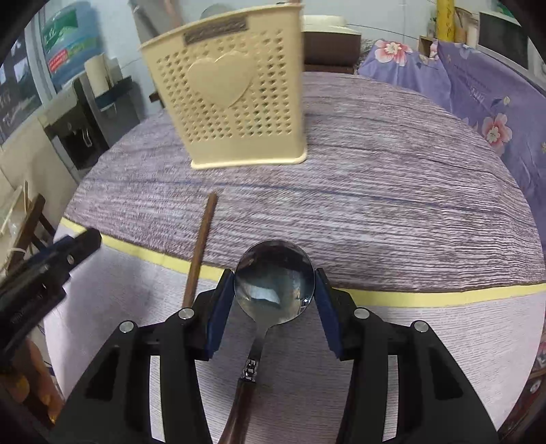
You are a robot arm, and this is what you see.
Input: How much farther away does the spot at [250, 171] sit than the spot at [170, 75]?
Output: around 7.7cm
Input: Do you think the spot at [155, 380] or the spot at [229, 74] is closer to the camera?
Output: the spot at [155, 380]
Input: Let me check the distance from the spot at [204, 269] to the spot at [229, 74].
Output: around 15.6cm
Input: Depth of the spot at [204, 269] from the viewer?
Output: around 15.0cm
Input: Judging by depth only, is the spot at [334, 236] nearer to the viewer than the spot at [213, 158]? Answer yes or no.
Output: yes
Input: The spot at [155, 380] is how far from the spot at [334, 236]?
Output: around 17.4cm
